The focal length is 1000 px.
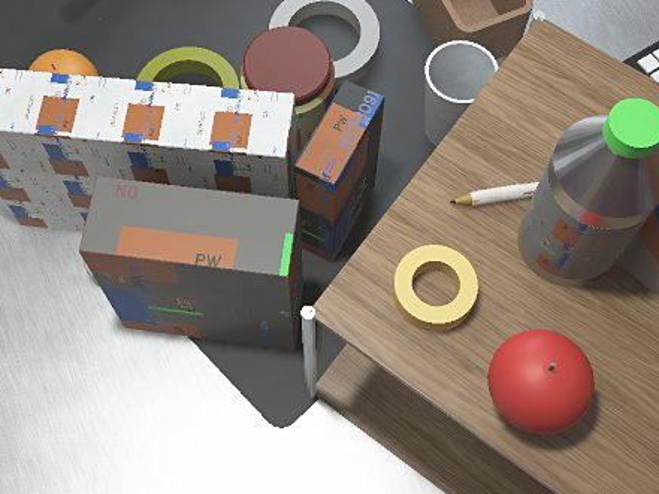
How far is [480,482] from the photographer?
34.39 inches

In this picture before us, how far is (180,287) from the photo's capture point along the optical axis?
31.11 inches

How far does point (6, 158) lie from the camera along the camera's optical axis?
818 millimetres

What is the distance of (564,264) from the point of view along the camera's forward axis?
2.174ft

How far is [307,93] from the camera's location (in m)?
0.877

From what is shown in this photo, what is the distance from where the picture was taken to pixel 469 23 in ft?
3.431

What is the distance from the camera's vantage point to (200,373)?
2.995 feet

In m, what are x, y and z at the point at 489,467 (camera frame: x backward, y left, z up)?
(-0.878, -0.134, -0.186)

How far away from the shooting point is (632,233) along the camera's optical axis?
0.620 meters

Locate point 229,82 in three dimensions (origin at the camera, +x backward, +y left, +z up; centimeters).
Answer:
(-99.4, 10.0, 16.5)

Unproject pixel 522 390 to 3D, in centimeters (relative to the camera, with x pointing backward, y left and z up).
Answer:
(-61.6, -11.4, -8.5)

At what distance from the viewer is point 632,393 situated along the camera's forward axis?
67.1 cm
